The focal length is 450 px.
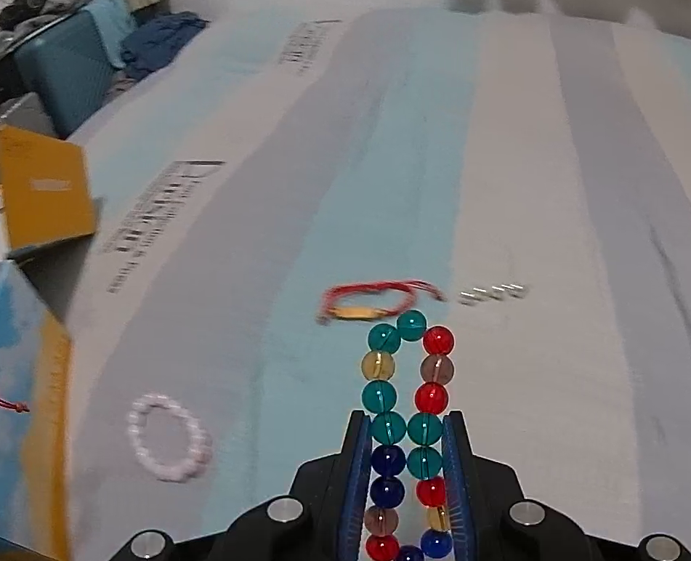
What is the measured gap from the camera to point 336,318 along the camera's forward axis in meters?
0.368

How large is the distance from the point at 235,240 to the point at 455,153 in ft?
0.936

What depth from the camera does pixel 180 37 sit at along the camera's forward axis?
1.042 meters

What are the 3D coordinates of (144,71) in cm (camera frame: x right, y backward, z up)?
(-55.7, -102.6, 56.2)

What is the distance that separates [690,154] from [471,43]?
0.489m

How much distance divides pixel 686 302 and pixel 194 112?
2.681 feet

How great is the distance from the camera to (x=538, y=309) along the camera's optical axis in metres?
0.343

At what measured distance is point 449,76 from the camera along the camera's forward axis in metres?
0.706

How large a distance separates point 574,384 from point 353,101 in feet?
1.841

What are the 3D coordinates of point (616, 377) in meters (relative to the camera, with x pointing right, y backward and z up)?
(0.202, -0.286, -0.071)

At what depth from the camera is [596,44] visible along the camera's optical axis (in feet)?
2.467

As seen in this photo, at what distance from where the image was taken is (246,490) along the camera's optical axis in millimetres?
276

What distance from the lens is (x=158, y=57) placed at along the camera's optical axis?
1.023m

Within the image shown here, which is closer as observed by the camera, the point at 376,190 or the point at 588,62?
the point at 376,190

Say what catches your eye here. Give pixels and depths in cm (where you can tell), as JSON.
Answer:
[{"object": "bedsheet", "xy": [654, 280], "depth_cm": 34.6}, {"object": "pink-white bead bracelet", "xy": [171, 440]}, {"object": "multicoloured glass bead bracelet", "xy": [407, 425]}]

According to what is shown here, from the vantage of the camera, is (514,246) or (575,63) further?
(575,63)

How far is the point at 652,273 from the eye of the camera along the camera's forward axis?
35.0cm

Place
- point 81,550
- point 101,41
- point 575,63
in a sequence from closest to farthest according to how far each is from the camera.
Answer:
point 81,550 → point 575,63 → point 101,41
